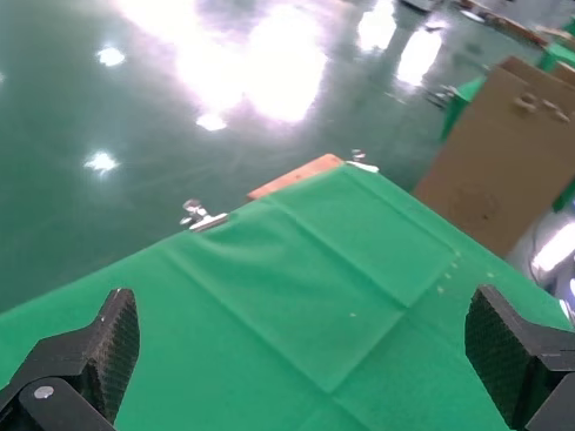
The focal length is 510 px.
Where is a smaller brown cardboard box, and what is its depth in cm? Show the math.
Location: (529, 132)
Edge pixels: (462, 116), (564, 188)
Size in the image = sqrt((564 - 462)^2 + (188 - 116)^2) = 125 px
True size: about 45.6 cm
Depth = focal length * true size / size in the image = 510 * 45.6 / 125 = 186.0 cm
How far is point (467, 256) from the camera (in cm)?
112.2
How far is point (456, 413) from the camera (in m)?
0.782
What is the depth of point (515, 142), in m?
1.875
